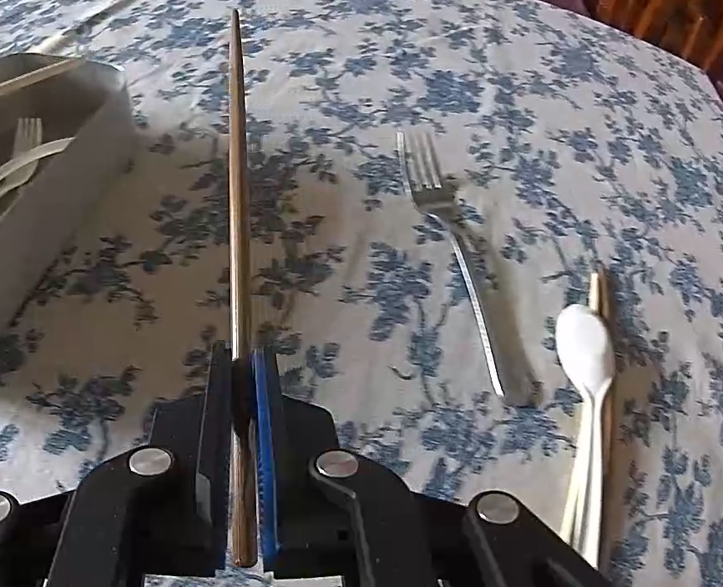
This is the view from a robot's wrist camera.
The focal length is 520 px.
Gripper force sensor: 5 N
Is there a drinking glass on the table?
No, there isn't.
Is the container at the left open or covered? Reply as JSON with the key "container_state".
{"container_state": "open"}
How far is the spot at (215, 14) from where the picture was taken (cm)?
41.7 cm
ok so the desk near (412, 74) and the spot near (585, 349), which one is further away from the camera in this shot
the desk
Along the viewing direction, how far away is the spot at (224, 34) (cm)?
39.6 cm
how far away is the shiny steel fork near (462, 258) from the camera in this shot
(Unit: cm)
28.5 cm
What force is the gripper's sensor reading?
The gripper's force sensor reads 5 N.
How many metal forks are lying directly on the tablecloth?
There is one metal fork lying on the tablecloth.
